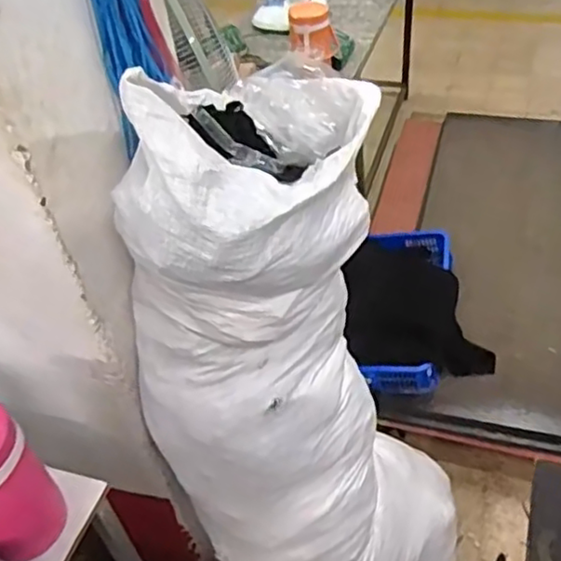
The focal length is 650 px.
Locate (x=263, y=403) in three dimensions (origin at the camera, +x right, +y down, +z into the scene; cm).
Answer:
(-2.7, 20.3, 109.8)

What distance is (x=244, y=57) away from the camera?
2.113m

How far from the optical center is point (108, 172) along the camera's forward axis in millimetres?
1036

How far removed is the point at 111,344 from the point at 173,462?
0.285 metres

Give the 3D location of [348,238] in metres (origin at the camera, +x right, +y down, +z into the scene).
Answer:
(0.106, -0.065, 1.008)

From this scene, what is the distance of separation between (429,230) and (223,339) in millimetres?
1374

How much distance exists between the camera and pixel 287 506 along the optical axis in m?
1.193

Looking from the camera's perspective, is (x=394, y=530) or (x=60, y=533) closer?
(x=60, y=533)

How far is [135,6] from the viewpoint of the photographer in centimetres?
94.7

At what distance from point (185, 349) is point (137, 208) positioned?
0.939ft

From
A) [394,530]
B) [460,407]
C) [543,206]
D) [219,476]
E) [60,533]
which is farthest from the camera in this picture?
[543,206]

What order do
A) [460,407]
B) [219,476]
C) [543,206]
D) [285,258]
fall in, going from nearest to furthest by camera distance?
[285,258] < [219,476] < [460,407] < [543,206]

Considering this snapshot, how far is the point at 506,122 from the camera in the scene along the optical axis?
8.688 feet

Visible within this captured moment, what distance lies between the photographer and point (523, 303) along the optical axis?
2.050 metres

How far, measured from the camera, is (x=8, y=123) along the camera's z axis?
822mm

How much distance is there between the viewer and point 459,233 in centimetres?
226.6

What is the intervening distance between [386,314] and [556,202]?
0.945 metres

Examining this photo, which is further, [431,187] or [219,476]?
[431,187]

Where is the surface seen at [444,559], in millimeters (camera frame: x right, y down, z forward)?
(389, 660, 1567)

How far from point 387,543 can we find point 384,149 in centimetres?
190.7

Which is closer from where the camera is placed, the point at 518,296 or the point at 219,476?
the point at 219,476

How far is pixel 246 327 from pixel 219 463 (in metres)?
0.299

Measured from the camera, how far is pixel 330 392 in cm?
116.1
